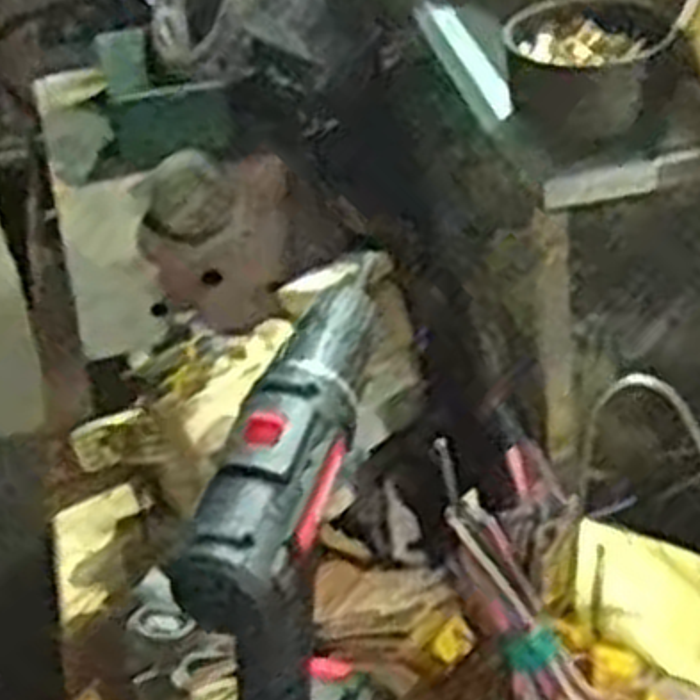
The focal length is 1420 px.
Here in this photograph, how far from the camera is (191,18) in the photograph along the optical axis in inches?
40.51

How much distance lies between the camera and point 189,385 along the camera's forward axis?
2.521ft

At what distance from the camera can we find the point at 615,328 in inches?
28.00

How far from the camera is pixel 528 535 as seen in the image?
0.591 m

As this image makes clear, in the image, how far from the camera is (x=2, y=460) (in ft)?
7.785

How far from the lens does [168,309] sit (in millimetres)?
909

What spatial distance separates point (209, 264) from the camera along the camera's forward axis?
36.73 inches

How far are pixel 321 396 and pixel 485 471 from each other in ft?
0.535

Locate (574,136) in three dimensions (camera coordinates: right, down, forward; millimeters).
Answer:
(109, -104, 681)

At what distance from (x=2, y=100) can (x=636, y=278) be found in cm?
84.2

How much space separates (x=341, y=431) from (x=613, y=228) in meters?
0.176

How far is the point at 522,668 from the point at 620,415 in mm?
195

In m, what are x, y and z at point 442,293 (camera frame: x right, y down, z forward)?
(0.063, -0.039, 0.953)

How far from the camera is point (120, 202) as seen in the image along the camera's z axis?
0.955 metres

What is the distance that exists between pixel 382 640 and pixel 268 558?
0.764 feet

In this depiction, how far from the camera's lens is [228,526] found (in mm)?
563

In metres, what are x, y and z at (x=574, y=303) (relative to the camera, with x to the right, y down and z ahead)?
(0.111, -0.023, 0.700)

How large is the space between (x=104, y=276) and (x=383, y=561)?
10.71 inches
